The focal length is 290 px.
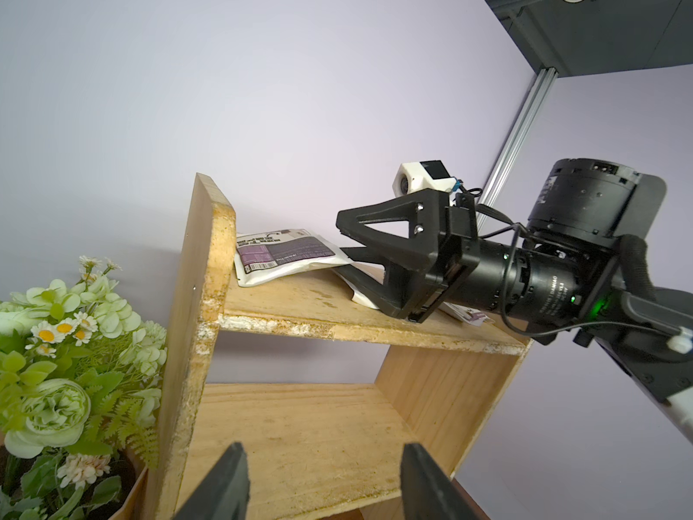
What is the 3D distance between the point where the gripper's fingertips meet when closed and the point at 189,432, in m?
0.150

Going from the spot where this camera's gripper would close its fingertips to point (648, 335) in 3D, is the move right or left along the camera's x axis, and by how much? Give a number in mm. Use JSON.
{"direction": "right", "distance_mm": 199}

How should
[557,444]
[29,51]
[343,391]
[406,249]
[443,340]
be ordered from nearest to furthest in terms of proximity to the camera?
[406,249], [443,340], [29,51], [343,391], [557,444]

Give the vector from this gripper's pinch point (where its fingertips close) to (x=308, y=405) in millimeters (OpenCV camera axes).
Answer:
(-52, 155, 344)

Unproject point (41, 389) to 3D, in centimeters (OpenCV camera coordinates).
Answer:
(-25.6, 10.1, 21.5)

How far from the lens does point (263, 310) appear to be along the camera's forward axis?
0.624 ft

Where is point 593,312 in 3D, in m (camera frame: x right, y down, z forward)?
(0.175, 0.036, 0.223)

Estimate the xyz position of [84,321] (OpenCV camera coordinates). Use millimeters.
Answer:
(-249, 54, 253)

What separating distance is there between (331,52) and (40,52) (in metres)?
0.386

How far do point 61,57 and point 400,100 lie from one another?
1.715 feet

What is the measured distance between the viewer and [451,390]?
1.425ft

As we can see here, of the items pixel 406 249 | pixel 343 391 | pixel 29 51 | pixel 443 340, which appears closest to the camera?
pixel 406 249

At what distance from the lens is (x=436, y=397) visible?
0.451m

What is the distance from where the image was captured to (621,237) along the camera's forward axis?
226 mm

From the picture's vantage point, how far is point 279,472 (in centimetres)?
31.7

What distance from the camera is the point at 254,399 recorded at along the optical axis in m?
0.401

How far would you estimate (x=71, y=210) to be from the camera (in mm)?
383

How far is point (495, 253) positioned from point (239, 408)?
35.4cm

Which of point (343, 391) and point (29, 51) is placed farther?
point (343, 391)

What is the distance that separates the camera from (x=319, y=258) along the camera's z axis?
25.6 centimetres

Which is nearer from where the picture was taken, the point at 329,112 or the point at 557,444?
the point at 329,112

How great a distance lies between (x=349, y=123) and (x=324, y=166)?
0.283 ft

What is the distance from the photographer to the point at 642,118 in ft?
2.093

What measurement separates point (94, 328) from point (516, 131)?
2.997 feet

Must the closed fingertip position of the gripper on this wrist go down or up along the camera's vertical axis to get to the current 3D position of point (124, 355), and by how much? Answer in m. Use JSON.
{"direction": "down", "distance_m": 0.036}

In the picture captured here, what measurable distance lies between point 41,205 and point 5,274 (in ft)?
0.343
